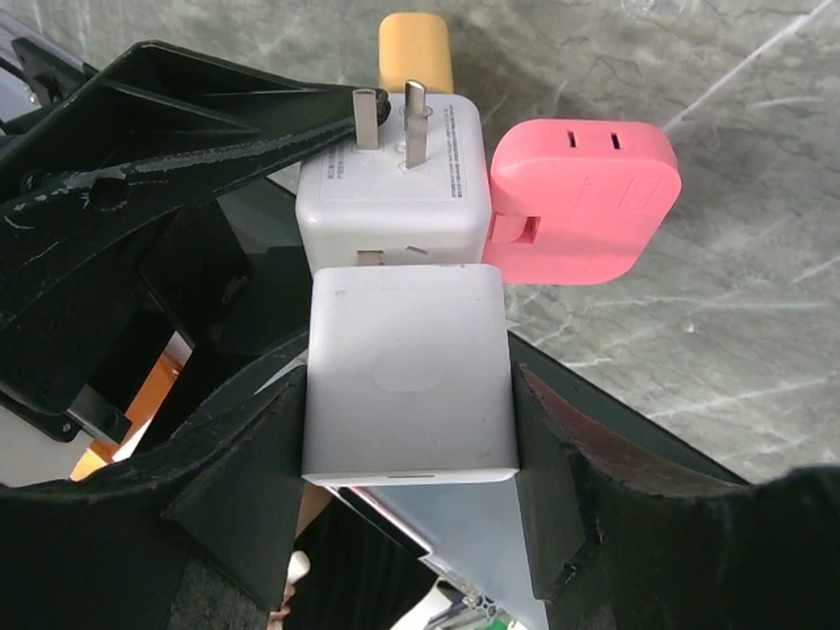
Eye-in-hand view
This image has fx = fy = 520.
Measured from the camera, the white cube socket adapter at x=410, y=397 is 134 mm away.
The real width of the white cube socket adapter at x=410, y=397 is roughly 53 mm.
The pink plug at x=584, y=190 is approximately 50 mm in width.
